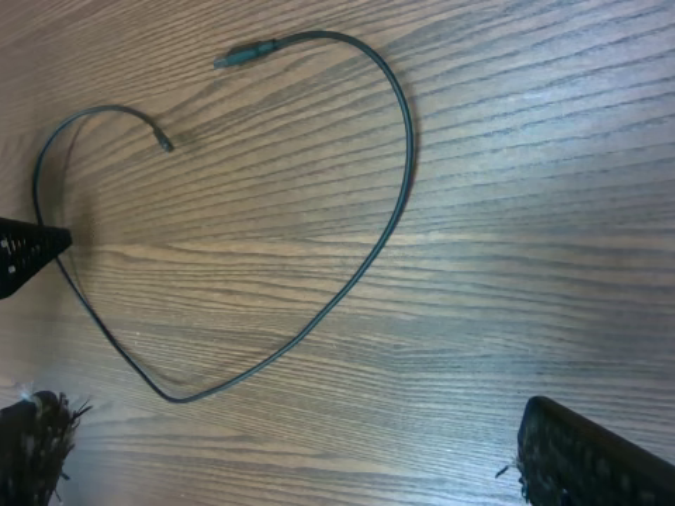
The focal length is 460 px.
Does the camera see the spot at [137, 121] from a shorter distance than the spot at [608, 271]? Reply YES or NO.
NO.
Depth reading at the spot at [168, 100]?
353mm.
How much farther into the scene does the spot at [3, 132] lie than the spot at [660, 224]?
227mm.
